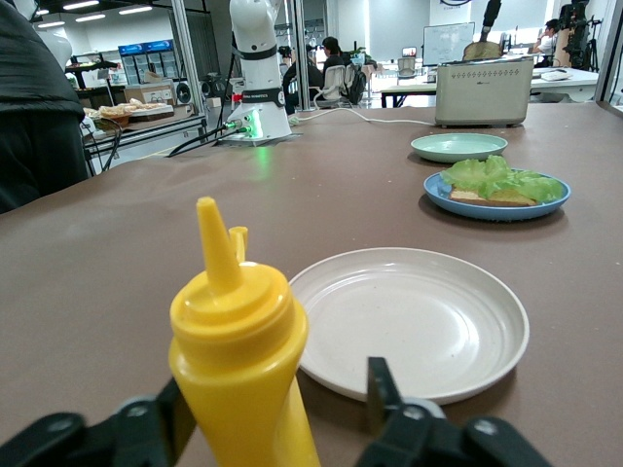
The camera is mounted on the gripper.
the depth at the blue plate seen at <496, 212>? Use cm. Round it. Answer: 48cm
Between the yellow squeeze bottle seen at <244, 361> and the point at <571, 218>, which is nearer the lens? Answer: The yellow squeeze bottle seen at <244, 361>
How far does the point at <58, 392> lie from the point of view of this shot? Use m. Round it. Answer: 0.28m
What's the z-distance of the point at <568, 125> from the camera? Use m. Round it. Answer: 1.04m
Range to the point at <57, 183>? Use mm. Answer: 1004mm
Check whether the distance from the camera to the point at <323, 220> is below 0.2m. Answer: No
